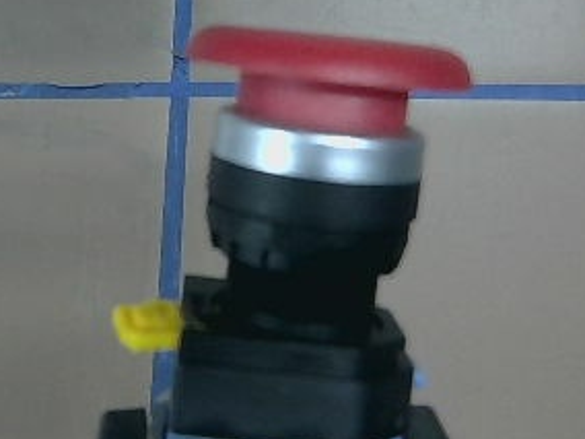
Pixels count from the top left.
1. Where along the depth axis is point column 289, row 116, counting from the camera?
11.8 centimeters
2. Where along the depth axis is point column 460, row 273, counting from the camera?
46.4 centimeters
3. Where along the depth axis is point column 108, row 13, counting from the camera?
52.9 centimeters
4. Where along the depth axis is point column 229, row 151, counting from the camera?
12.3 centimeters
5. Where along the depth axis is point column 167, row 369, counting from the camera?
42.7 centimeters
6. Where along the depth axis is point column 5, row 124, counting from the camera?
49.2 centimeters
